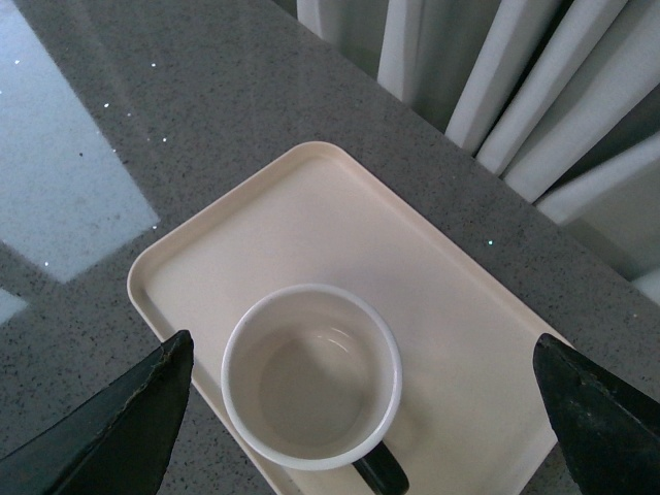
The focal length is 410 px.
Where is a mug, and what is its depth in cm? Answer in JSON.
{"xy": [310, 375], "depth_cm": 29.3}
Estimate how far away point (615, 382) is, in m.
0.08
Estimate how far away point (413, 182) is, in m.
0.38
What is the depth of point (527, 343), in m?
0.31
